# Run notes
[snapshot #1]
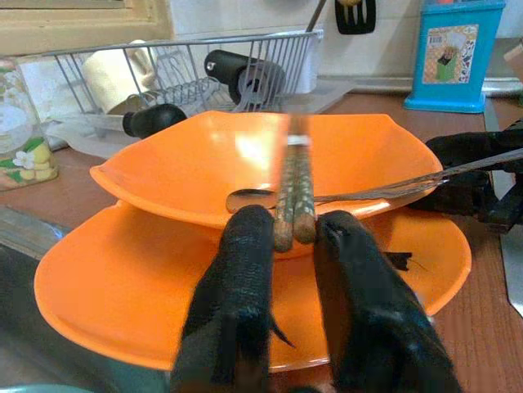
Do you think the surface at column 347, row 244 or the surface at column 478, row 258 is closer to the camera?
surface at column 347, row 244
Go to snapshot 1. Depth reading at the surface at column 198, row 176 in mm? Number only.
254
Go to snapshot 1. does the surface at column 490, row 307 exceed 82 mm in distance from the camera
Yes.
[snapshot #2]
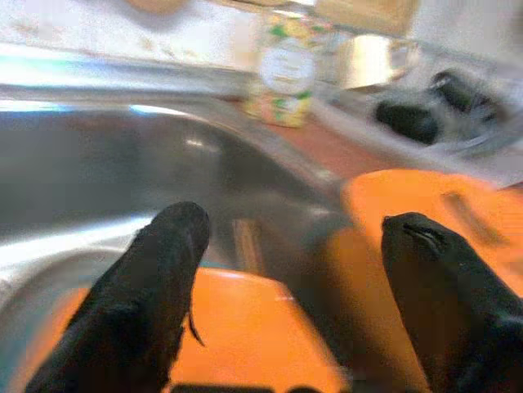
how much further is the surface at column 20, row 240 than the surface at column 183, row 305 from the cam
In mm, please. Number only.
229
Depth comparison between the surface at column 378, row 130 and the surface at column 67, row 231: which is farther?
surface at column 378, row 130
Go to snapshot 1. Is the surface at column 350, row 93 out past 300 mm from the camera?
Yes.
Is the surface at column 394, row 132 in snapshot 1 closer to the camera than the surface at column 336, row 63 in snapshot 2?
Yes.
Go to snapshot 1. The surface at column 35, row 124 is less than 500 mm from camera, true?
Yes.
